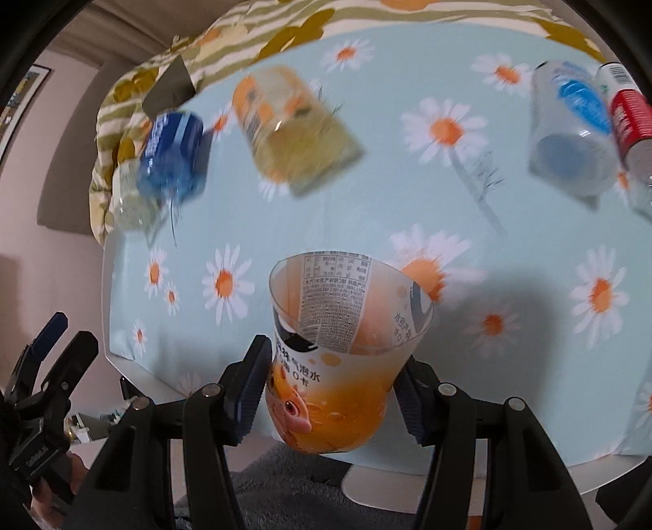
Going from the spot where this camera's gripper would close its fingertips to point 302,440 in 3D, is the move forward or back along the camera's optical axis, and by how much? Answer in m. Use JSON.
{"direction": "back", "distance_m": 0.044}

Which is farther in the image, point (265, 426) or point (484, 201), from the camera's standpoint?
point (265, 426)

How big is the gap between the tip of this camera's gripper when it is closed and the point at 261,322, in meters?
0.074

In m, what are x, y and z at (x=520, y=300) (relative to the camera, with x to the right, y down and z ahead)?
(0.114, 0.014, 0.114)

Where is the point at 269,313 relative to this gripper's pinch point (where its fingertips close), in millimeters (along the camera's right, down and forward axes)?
(-43, -10, 50)

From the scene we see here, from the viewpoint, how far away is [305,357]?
7.5 cm

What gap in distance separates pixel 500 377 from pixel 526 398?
0.028 meters

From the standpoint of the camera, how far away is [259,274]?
0.186m

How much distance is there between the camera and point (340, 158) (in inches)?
6.35

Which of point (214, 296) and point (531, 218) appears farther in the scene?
point (214, 296)

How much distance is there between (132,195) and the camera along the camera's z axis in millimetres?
213

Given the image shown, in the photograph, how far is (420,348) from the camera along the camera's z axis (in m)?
0.137

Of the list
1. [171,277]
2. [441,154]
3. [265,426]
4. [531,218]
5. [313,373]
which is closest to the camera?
[313,373]

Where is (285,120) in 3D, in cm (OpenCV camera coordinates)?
(-2.2, -8.4, 11.4)

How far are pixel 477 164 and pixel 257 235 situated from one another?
168 mm

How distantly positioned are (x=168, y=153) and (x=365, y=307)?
22.7 centimetres

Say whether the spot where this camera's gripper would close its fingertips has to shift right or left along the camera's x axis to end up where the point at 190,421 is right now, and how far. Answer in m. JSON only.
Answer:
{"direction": "left", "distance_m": 0.041}

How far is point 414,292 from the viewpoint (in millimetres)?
111

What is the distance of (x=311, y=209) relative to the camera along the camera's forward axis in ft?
0.561

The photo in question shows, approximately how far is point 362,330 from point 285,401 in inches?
2.01

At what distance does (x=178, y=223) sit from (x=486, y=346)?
29.9 centimetres

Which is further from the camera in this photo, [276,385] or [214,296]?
[214,296]

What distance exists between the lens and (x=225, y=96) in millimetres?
229

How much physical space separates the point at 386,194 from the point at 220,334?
172 mm

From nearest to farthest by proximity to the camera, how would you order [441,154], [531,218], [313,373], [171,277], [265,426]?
[313,373], [531,218], [441,154], [265,426], [171,277]

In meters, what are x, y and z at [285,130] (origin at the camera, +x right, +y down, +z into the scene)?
(-0.022, -0.080, 0.118)

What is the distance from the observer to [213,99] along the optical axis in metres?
0.239
